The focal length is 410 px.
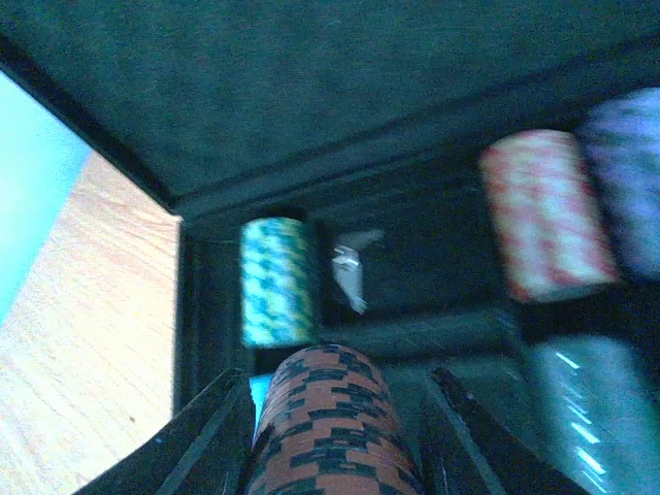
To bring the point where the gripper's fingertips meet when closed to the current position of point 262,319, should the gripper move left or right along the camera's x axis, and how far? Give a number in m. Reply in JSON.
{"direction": "left", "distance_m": 0.038}

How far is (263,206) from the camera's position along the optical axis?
0.25m

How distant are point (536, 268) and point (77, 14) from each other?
22.8cm

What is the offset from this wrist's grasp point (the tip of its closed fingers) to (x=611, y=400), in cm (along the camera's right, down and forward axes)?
(10.2, 2.3, 5.1)

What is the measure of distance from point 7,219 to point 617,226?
0.52m

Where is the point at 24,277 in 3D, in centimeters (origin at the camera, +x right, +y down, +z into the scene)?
(-34.3, 3.5, 44.7)

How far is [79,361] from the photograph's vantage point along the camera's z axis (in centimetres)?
34.2

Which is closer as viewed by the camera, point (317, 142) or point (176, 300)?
point (317, 142)

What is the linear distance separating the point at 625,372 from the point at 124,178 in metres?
0.40

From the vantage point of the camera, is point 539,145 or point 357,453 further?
point 539,145

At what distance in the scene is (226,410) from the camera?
72 millimetres

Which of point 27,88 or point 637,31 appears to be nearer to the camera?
point 637,31

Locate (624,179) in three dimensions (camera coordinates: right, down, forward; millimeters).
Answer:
(118, -27, 160)

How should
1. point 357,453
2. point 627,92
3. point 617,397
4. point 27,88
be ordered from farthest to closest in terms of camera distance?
point 27,88 > point 627,92 > point 617,397 > point 357,453

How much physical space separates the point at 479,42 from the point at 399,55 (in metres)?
0.04

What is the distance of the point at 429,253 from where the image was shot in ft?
0.74

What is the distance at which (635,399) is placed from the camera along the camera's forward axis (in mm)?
146

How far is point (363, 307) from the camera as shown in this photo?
0.773 feet

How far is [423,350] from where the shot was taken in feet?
0.69

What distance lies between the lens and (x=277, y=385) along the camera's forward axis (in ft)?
0.37

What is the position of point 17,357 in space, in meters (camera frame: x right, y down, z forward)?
(-0.300, 0.106, 0.382)

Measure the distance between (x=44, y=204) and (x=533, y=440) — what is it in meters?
0.50

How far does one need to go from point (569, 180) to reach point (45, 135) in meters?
0.48

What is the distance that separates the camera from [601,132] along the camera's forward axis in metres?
0.17

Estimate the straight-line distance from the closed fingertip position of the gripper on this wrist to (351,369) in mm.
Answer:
17

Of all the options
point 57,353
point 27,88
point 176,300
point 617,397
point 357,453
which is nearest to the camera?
point 357,453

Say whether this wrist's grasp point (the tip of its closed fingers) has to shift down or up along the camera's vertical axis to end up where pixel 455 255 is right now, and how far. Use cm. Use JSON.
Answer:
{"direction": "up", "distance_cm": 2.9}
